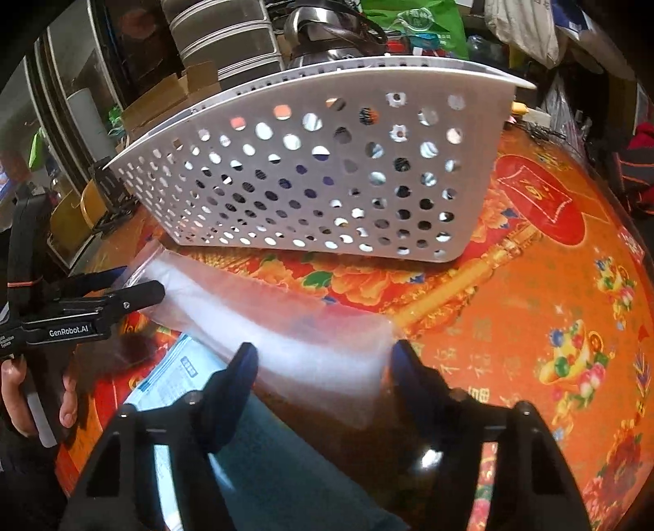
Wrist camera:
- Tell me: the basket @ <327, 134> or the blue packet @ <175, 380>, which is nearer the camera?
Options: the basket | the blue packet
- the basket
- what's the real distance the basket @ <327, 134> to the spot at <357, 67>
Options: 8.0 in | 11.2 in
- 8.0 in
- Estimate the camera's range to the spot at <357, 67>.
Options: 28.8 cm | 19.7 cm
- 19.7 cm
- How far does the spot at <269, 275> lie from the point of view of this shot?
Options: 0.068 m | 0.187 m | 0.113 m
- 0.187 m
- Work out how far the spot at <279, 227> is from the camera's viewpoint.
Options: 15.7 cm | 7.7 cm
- 15.7 cm
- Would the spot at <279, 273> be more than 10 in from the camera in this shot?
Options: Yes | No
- No
